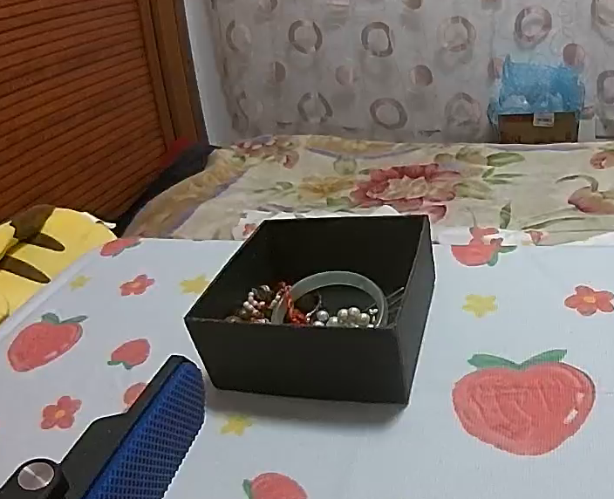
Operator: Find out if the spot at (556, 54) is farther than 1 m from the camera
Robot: yes
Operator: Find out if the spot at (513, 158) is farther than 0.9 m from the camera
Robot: yes
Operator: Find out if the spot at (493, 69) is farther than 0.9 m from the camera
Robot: yes
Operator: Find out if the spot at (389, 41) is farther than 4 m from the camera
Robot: no
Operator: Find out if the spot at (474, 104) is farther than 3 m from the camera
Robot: no
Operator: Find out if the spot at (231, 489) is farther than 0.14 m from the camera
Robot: yes
